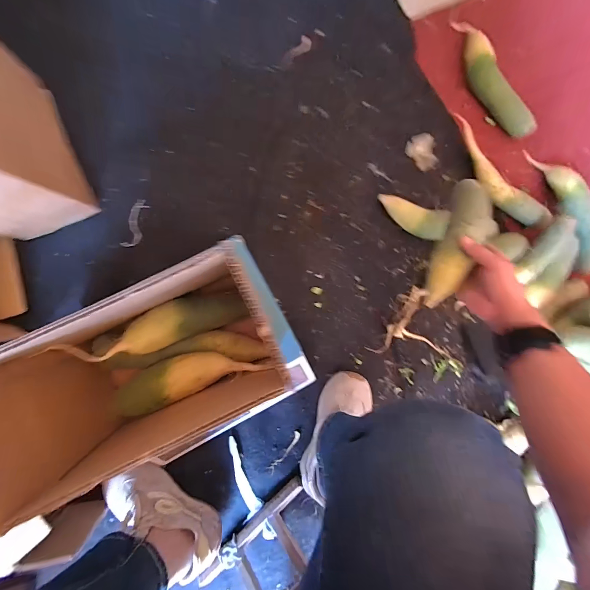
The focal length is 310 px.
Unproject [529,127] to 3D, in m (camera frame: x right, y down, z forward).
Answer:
(0.465, -0.332, 0.611)

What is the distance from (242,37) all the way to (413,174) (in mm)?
434

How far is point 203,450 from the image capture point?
0.61 m

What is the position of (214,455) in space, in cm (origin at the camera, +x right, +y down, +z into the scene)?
(-16.0, 31.9, 61.0)

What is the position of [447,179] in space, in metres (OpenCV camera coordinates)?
(0.317, -0.240, 0.639)

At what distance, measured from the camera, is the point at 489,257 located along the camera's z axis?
1.315 feet

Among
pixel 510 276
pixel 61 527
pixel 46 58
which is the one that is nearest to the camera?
pixel 510 276

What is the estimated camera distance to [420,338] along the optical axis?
624mm

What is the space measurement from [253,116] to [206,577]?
35.00 inches

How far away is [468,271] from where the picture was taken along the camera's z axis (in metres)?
0.43

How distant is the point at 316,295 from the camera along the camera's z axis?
626mm

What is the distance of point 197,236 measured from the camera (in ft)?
2.02

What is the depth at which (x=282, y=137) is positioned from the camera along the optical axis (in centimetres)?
60.4

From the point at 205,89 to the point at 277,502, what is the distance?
2.695 ft

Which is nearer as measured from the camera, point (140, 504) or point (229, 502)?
point (140, 504)

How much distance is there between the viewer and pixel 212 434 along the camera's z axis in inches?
23.01

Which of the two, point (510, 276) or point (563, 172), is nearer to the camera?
point (510, 276)

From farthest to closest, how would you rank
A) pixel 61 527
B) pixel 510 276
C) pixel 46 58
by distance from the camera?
pixel 46 58 → pixel 61 527 → pixel 510 276

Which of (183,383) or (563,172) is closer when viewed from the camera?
(183,383)

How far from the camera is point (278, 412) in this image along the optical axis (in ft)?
2.02

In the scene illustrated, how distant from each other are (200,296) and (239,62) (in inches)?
19.87

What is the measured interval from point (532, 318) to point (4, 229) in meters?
0.77

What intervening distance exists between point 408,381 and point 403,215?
0.33 metres
